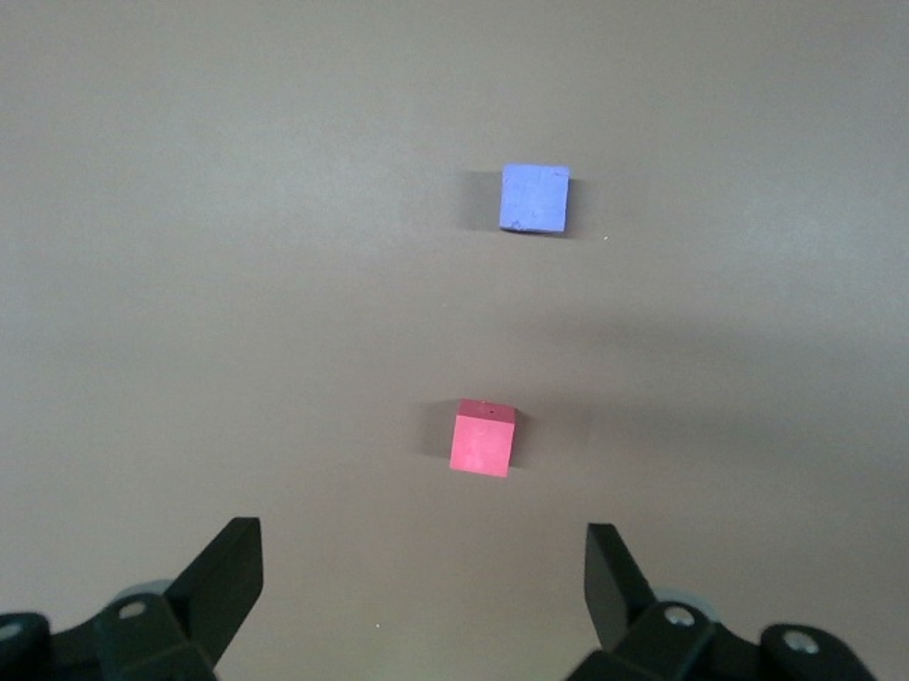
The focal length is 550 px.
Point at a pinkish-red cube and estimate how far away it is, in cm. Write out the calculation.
Position in the image: (482, 437)
Edges: (477, 472), (489, 404)
Size in the image = √((489 - 477)² + (472 - 404)²) = 69 px
True size ≈ 7.3 cm
Depth = focal length × true size / size in the image = 550 × 7.3 / 69 = 58.2 cm
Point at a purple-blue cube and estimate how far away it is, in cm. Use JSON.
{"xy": [536, 199], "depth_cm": 51.8}
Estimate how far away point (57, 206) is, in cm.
61.1
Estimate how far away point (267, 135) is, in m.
0.581
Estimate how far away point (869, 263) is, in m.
0.559
